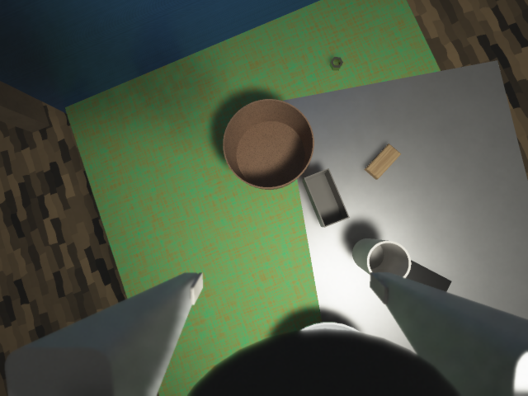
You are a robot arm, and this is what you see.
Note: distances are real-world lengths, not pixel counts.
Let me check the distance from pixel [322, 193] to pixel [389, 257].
0.15 metres.
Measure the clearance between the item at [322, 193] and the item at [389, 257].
0.04 metres.
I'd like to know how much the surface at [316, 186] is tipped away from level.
0 degrees.
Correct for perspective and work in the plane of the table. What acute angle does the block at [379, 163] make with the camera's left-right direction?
47 degrees.
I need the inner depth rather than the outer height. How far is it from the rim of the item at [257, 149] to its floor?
0.07 metres.
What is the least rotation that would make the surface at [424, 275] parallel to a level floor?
0 degrees.
